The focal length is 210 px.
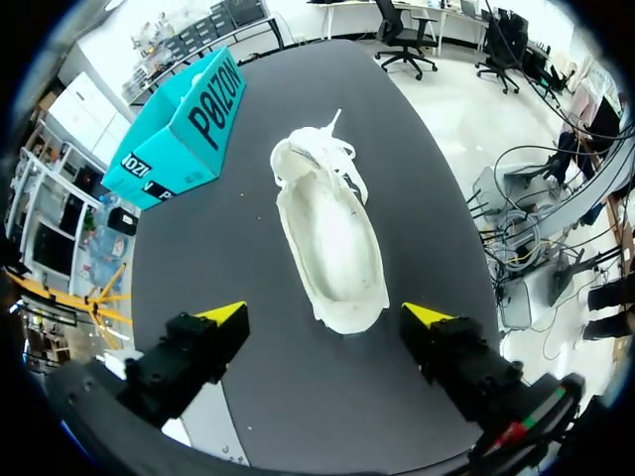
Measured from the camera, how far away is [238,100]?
1.492ft

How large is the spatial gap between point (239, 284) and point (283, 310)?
0.259 feet

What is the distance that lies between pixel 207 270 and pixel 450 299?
14.33 inches

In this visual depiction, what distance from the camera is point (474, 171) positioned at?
1.054m

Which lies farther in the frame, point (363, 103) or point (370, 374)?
point (363, 103)

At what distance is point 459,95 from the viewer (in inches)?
51.53

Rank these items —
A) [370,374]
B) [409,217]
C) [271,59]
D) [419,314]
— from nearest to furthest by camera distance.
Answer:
1. [419,314]
2. [370,374]
3. [409,217]
4. [271,59]

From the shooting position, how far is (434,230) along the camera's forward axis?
25.9 centimetres

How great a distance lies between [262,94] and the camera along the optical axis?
45.1 centimetres

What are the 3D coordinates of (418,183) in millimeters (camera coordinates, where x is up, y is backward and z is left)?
(75, -286, -146)

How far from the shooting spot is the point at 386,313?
237 millimetres

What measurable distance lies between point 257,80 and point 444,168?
0.578 metres

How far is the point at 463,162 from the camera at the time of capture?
42.81 inches

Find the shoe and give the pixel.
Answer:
[332, 233]

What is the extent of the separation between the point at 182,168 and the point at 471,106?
2.126 metres

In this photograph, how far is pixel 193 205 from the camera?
0.359m

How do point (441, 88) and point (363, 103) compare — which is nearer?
point (363, 103)

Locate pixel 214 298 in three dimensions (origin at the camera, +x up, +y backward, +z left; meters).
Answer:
(-0.102, -0.285, 0.166)
